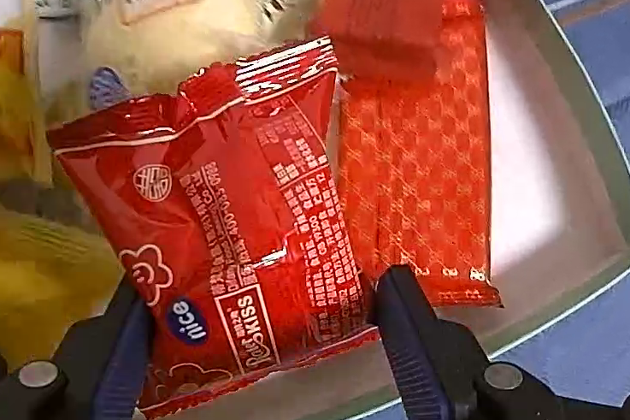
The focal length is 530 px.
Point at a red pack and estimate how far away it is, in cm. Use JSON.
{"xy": [209, 187], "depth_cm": 10.8}
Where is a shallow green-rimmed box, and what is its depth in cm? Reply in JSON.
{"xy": [569, 226], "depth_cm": 16.7}
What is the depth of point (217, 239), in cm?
10.5
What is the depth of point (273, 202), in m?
0.106
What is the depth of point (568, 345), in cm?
15.8
